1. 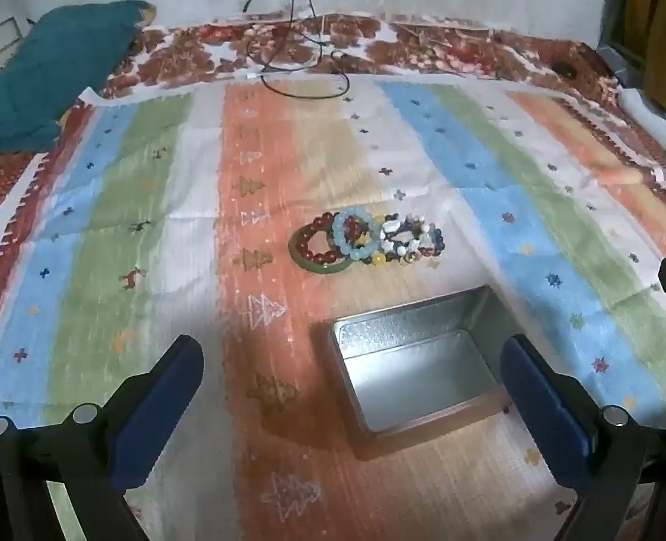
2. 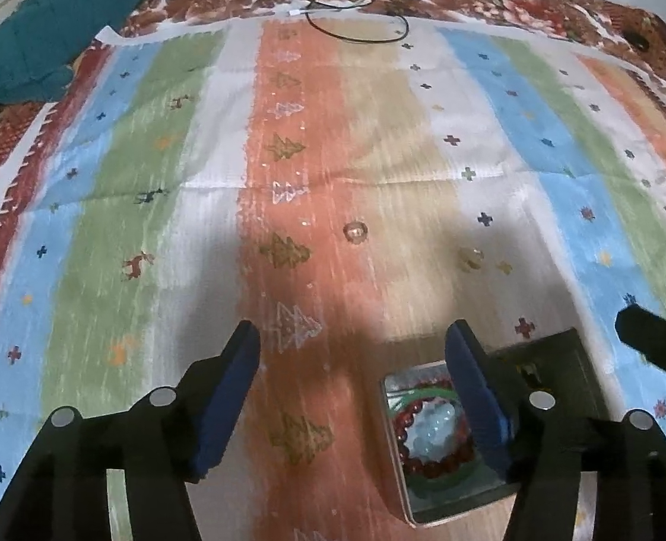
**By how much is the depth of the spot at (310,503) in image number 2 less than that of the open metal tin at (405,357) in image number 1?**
10.4 cm

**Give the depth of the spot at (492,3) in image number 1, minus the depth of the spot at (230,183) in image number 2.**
53.4 cm

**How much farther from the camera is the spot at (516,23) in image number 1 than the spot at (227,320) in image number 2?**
65.9 cm

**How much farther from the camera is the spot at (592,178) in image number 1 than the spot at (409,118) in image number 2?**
13.8 cm

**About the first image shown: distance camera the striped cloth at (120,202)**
41.8 cm

